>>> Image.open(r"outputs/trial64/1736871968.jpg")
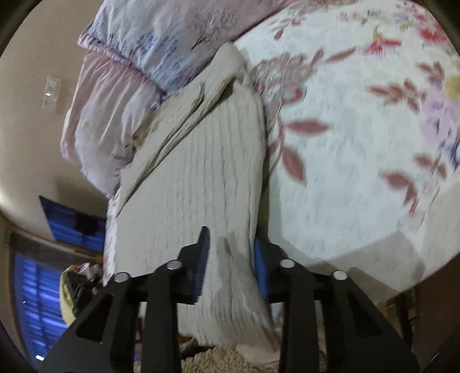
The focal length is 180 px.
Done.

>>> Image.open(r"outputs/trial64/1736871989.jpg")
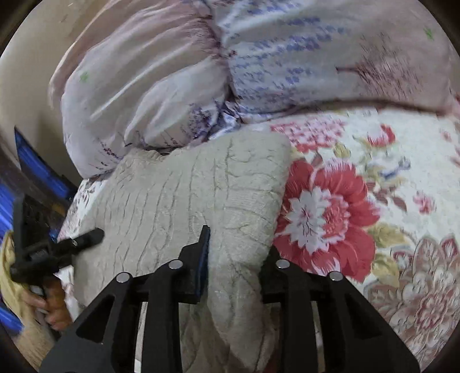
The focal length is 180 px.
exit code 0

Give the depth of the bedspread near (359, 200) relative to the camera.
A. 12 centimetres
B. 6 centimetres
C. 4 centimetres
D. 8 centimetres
A
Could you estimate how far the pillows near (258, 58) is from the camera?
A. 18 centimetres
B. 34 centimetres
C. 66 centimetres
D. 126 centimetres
A
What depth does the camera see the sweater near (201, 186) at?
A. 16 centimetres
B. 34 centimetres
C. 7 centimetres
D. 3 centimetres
A
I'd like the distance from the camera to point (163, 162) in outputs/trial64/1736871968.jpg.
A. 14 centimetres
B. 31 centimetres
B
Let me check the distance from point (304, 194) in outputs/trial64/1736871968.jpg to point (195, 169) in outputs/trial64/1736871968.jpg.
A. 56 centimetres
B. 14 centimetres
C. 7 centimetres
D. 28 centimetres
B
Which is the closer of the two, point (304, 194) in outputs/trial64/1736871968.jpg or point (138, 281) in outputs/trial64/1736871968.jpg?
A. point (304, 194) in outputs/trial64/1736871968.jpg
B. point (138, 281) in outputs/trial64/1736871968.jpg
B
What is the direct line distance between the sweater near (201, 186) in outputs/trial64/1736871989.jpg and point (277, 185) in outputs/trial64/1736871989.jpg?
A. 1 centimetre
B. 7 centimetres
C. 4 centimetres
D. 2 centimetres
B
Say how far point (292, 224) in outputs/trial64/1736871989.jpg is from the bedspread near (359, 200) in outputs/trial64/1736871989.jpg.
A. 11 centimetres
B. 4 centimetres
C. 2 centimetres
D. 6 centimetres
D
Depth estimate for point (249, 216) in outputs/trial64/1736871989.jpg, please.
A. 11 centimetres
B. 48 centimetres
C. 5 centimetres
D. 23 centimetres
A
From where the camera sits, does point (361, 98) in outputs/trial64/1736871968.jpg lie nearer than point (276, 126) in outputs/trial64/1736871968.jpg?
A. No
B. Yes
B
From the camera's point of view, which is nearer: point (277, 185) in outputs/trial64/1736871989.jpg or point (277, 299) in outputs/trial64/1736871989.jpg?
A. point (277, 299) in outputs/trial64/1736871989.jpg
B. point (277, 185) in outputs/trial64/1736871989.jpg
A
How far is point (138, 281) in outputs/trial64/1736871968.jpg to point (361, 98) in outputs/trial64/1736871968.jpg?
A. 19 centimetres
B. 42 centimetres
A
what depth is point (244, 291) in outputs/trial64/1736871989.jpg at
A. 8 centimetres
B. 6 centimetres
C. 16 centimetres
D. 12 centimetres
A
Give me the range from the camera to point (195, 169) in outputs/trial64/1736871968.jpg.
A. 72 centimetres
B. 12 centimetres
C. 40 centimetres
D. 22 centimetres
D
